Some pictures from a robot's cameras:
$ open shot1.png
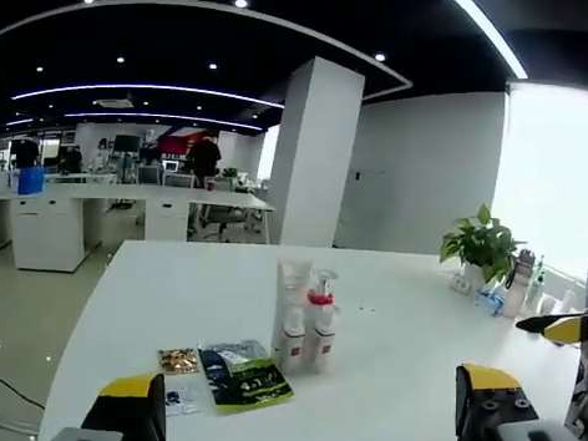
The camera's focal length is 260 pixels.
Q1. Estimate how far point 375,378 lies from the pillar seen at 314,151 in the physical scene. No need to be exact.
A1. 261 centimetres

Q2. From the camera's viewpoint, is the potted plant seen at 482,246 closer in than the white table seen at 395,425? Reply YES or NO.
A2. NO

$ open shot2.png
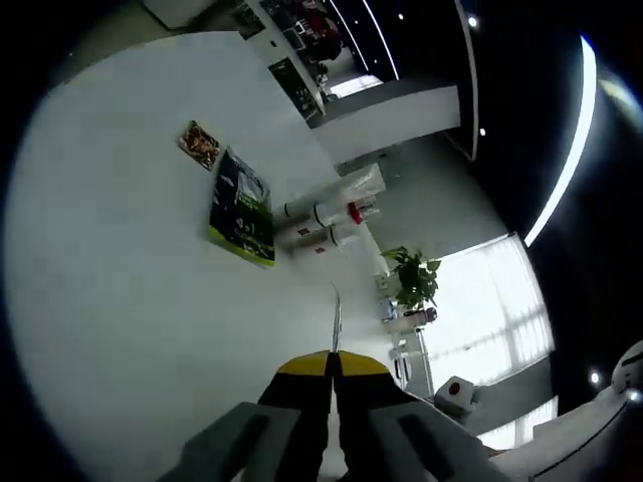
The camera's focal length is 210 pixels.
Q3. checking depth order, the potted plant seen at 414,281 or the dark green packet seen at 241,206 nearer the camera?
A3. The dark green packet

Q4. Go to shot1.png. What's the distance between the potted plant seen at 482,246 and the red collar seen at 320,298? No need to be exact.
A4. 84 centimetres

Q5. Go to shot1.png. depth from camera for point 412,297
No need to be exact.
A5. 78 centimetres

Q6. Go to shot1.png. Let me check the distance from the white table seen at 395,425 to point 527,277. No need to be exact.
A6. 79 centimetres

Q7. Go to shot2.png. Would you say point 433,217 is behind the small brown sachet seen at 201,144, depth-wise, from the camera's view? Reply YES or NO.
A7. YES

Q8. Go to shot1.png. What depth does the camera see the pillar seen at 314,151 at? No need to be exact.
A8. 279 centimetres

